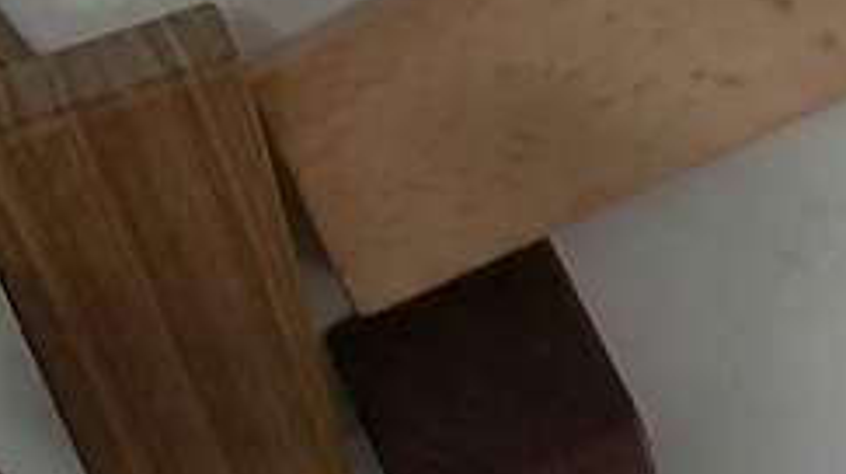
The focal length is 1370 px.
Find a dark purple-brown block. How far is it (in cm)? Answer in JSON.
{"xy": [496, 406], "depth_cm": 16.2}
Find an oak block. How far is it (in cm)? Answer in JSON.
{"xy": [116, 172], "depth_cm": 13.4}
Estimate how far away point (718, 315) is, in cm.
17.2
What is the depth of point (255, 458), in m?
0.160
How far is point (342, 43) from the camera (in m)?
0.144
